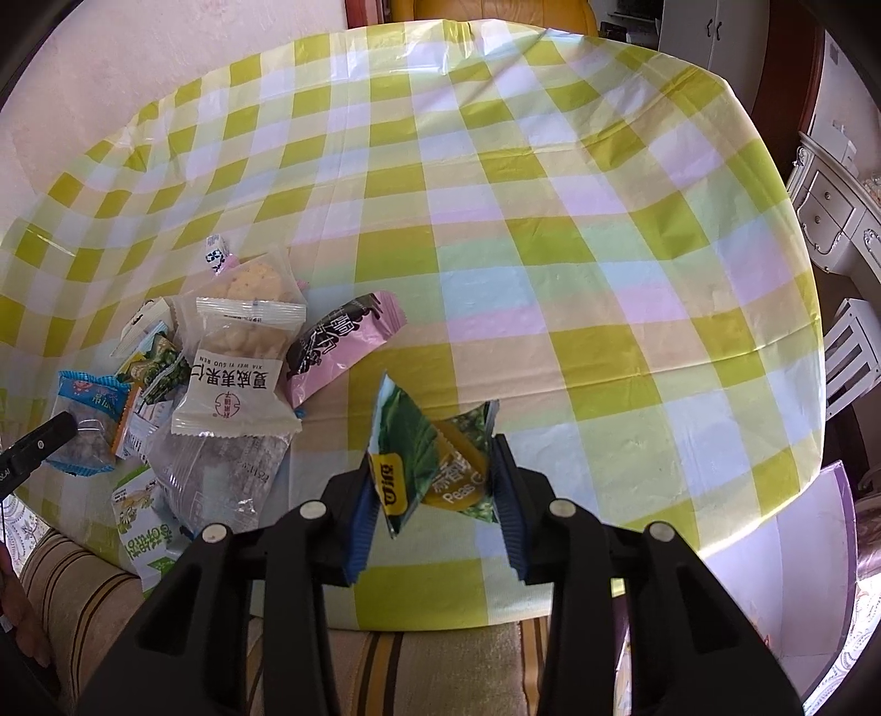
Q: quick one: does the green-and-white checked cloth located at column 576, row 220 move right or left to get to the pink packet located at column 359, row 326?
A: right
B: left
A: B
Q: which direction does the green-and-white checked cloth located at column 576, row 220 need to be dragged to reach the green pea packet located at column 420, row 461, right or left?
A: left
B: right
A: A
Q: Toward the green-and-white checked cloth located at column 576, row 220, does the green pea packet located at column 420, row 461 need to move up or down in the image?
A: down
B: up
A: B
Q: If the pink packet located at column 359, row 326 stays put, does the green-and-white checked cloth located at column 576, row 220 need a nudge closer to the camera or farther from the camera to meet it?
A: closer
B: farther
A: A
Q: Judging by the image, which way, down or up, should the pink packet located at column 359, row 326 go to reach the green pea packet located at column 420, row 461?
A: up
B: down
A: B
